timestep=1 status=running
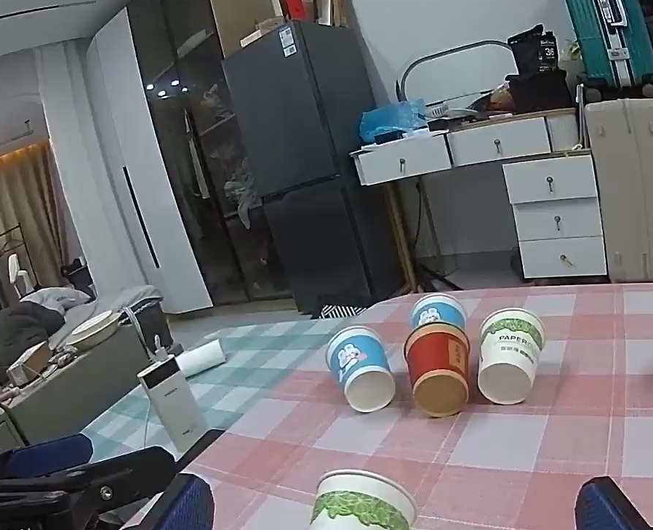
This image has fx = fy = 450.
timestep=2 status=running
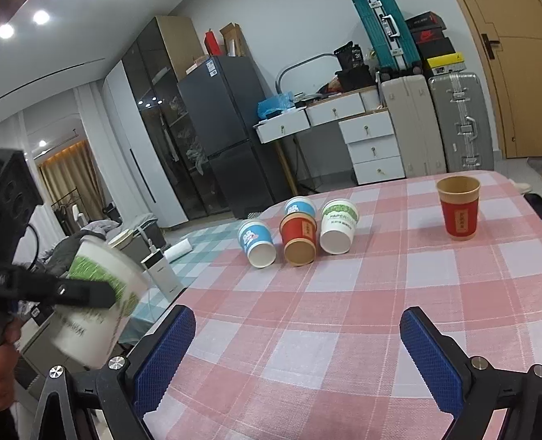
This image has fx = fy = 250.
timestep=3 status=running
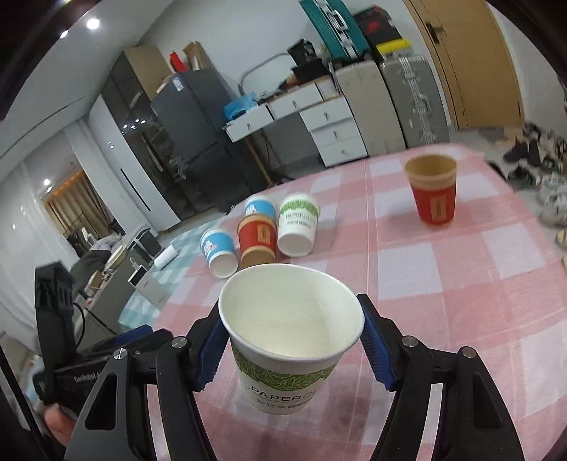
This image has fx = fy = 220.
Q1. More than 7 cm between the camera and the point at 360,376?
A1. yes

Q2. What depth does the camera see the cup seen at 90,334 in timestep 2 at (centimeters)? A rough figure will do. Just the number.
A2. 13

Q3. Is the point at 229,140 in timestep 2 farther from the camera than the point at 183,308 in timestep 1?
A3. no

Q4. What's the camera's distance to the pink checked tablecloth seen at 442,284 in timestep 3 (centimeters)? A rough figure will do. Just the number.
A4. 20

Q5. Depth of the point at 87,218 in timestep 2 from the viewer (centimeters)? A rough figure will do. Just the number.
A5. 390

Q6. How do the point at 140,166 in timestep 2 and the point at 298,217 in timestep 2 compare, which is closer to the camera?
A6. point at 298,217 in timestep 2

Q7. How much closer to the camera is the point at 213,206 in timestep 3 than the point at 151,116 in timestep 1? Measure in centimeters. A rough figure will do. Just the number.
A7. 39

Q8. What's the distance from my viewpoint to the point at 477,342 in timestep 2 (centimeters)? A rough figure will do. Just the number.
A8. 17

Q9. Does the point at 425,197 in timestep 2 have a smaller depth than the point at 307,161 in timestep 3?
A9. yes

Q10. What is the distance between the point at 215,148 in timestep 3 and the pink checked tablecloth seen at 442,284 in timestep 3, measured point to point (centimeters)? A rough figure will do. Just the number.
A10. 199

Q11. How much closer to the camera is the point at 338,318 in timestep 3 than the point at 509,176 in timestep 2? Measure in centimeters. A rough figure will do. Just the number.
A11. 108

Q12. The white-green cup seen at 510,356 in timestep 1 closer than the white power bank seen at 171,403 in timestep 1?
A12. yes

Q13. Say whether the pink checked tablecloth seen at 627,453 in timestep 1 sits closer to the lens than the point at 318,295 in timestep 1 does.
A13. yes

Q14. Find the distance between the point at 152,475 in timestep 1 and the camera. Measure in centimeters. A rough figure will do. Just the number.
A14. 16

